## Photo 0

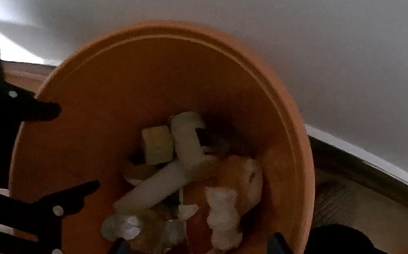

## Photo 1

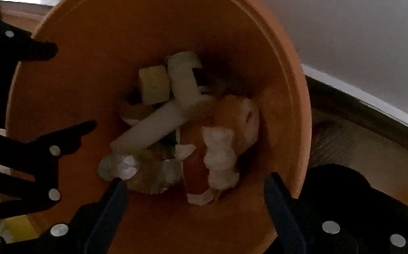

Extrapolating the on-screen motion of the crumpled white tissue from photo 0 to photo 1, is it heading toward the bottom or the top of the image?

the top

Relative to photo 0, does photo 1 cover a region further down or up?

down

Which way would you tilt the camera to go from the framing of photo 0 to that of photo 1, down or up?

down

